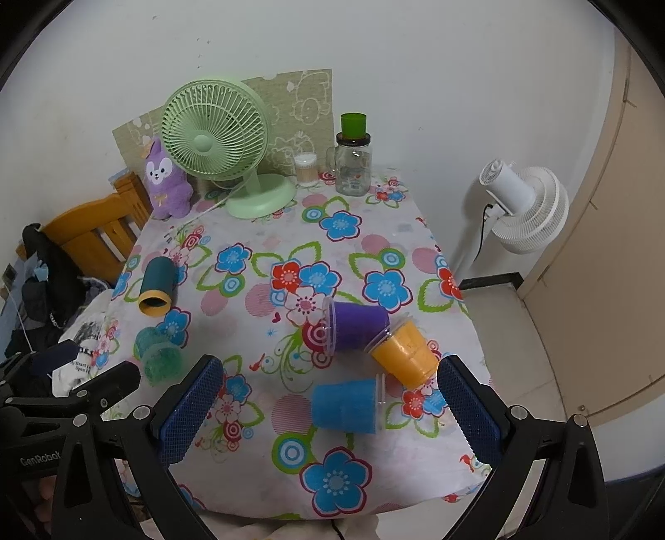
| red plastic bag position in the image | Not in frame. |
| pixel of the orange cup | (405, 353) |
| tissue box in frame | 0. |
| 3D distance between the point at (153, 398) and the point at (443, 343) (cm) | 45.6 |
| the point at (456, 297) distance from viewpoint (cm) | 39.0 |
